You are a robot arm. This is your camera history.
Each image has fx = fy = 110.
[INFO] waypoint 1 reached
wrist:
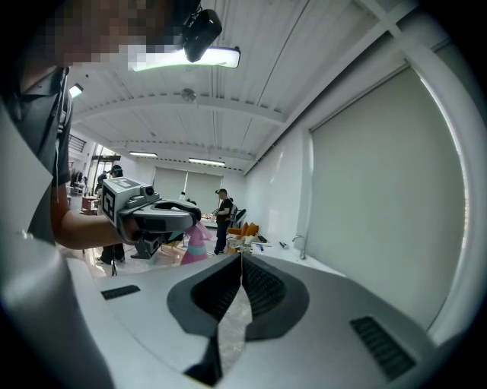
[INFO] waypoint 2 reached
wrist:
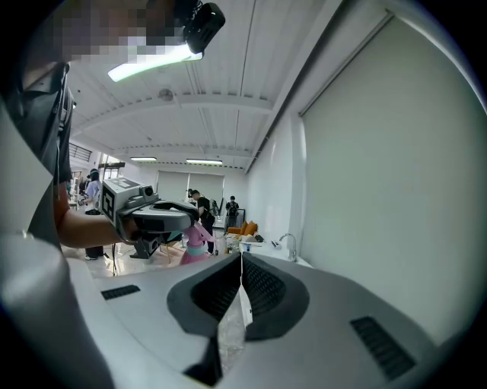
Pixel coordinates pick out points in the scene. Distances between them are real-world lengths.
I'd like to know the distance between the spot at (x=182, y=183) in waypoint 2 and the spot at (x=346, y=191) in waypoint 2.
462 cm
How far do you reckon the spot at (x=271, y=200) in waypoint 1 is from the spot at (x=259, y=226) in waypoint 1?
81 cm
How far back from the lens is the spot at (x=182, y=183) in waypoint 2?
408 cm
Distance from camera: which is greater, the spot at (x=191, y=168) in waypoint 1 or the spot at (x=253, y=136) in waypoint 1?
the spot at (x=191, y=168) in waypoint 1
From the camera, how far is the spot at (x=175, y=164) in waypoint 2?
405 cm
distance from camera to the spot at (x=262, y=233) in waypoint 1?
236 cm
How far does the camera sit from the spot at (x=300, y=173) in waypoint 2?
121 cm
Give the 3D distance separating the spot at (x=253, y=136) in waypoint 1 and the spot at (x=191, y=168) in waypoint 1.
280 cm
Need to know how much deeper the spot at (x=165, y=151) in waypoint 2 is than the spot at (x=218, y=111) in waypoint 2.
120 cm
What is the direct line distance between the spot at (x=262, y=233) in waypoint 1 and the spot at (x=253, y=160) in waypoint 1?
209 cm
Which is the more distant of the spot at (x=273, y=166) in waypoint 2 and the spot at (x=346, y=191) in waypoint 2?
the spot at (x=273, y=166) in waypoint 2
